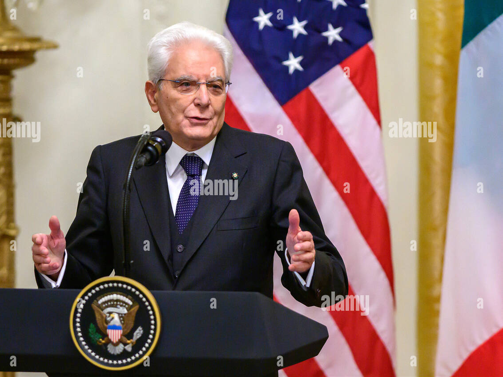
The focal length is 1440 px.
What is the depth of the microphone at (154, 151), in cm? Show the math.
Edge pixels: (159, 129), (137, 169)
Actual size across the line of sight ≈ 10.5 cm
Size in pixels = √((159 − 137)² + (169 − 129)²) = 46 px
Depth = focal length × actual size / size in pixels = 1440 × 10.5 / 46 = 328.7 cm
